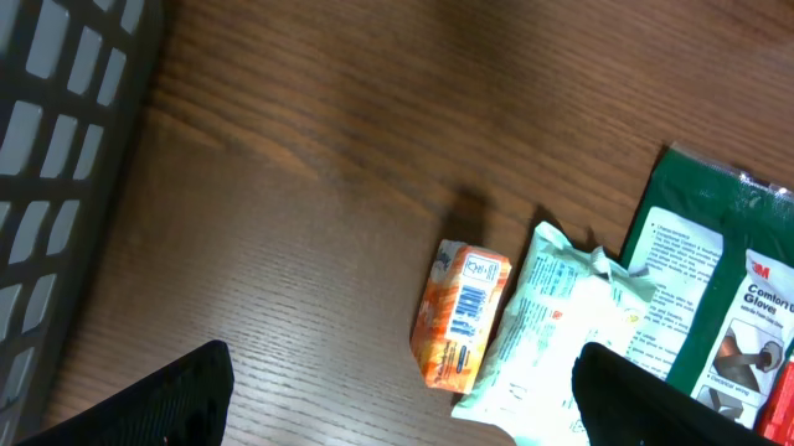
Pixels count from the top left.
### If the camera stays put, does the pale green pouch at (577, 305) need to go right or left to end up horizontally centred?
left

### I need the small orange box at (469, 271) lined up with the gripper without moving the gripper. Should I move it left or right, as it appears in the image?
left

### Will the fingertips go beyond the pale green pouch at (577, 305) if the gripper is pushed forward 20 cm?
Yes.

